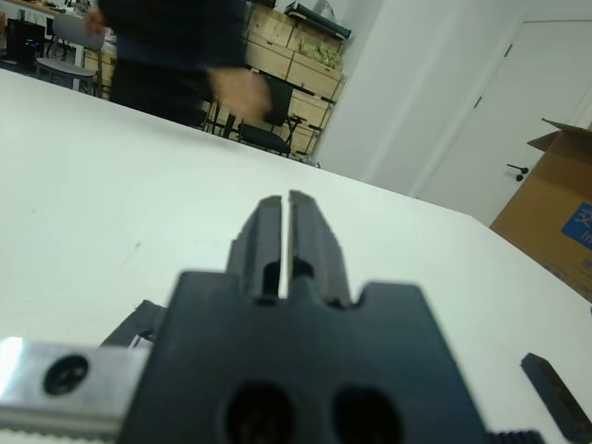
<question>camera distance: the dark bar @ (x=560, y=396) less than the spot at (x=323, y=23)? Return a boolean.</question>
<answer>True</answer>
